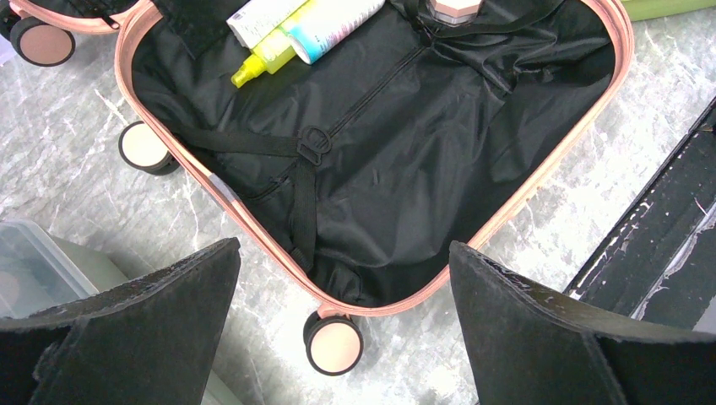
The camera is separated from point <448, 370> by 38.3 cm.
distance from point <448, 370> to point <550, 221> is roughly 20.7 cm
The range from the camera to point <550, 221> is 42.4 cm.
